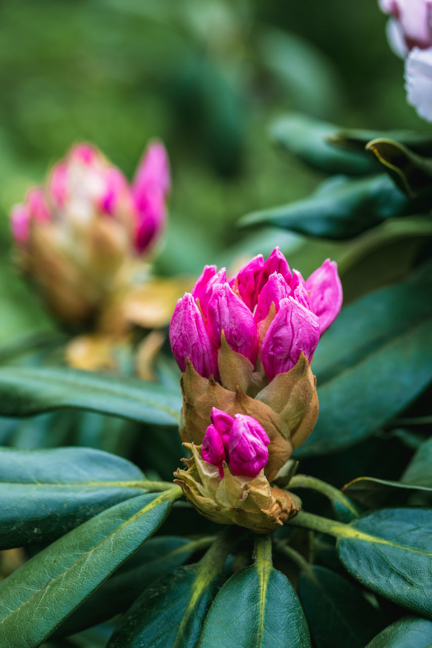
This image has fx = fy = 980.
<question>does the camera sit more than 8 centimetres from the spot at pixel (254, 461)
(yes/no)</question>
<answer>yes</answer>
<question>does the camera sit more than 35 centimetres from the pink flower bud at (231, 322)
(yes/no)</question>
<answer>no</answer>
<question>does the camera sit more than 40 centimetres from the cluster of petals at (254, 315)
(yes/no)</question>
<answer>no</answer>
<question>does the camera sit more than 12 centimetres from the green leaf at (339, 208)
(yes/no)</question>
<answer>yes</answer>
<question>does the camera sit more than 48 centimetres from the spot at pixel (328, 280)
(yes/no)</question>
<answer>no</answer>
